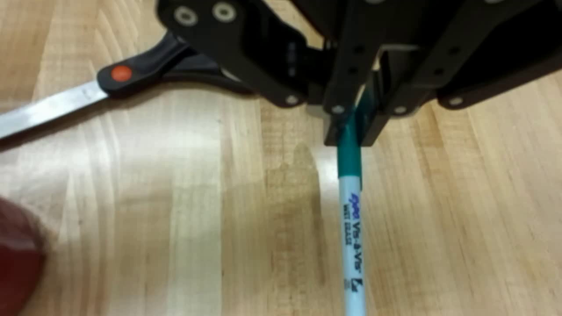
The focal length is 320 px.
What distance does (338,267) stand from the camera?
192mm

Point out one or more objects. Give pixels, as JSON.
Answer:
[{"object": "white-barrelled marker", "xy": [353, 246]}]
